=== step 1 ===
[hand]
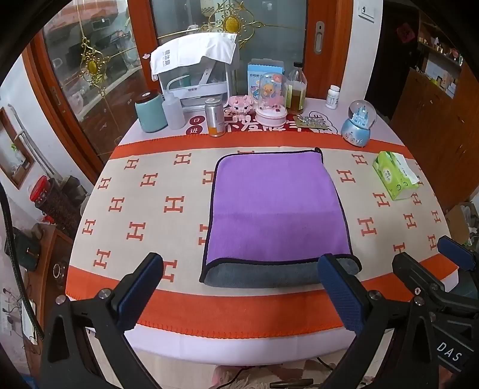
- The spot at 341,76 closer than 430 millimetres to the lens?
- Nope.
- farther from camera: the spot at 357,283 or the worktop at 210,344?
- The worktop at 210,344.
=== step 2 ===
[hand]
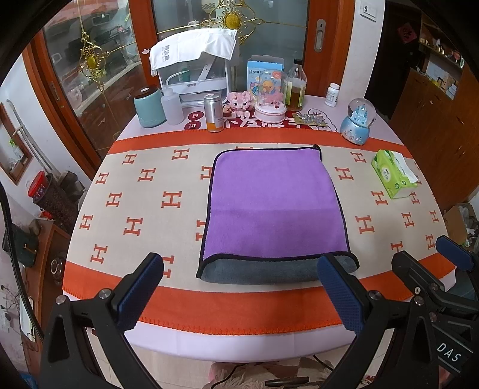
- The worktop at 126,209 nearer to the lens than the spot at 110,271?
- Nope.
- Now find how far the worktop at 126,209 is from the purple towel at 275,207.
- 348 millimetres.
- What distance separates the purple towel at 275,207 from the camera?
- 376 millimetres.
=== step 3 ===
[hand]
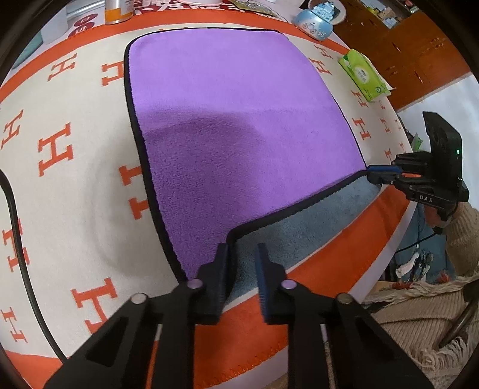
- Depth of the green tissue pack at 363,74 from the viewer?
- 281 millimetres.
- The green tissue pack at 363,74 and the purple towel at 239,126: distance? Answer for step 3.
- 395 millimetres.
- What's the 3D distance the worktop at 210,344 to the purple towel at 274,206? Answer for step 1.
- 298 millimetres.
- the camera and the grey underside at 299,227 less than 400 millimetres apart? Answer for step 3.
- Yep.
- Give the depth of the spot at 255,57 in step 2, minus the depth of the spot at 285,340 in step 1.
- 243 millimetres.
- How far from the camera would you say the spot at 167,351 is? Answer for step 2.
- 226 millimetres.
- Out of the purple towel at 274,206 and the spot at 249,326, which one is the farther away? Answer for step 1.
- The purple towel at 274,206.
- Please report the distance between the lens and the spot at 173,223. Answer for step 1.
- 374 millimetres.
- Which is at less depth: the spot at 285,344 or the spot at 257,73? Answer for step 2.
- The spot at 285,344.
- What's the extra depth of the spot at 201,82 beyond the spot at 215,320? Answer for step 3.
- 95 millimetres.
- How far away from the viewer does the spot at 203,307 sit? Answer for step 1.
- 280 millimetres.
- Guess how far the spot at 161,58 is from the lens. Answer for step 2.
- 429 millimetres.
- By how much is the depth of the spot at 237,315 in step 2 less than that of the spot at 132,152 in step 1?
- 256 millimetres.
